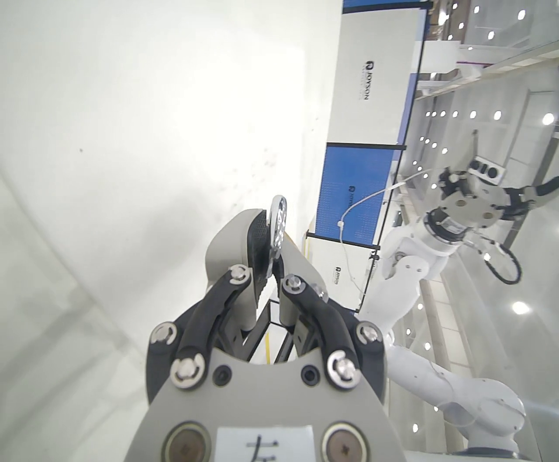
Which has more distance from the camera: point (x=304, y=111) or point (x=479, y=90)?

point (x=479, y=90)

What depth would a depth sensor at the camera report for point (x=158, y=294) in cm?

13 cm

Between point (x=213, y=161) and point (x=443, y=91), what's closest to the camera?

point (x=213, y=161)

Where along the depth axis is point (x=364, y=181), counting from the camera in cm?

271 cm

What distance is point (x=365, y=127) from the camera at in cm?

247 cm

